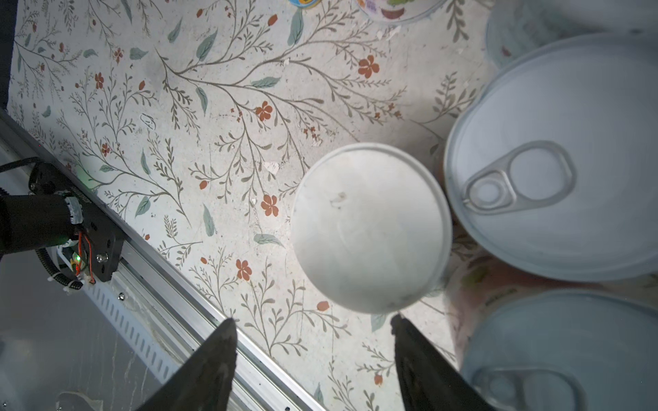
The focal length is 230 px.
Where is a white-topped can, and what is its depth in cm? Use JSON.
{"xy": [370, 228], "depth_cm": 9.0}
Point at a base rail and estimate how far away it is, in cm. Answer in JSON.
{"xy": [170, 284], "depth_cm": 25.3}
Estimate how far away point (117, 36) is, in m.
0.262
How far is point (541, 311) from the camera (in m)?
0.082
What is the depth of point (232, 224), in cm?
21.3
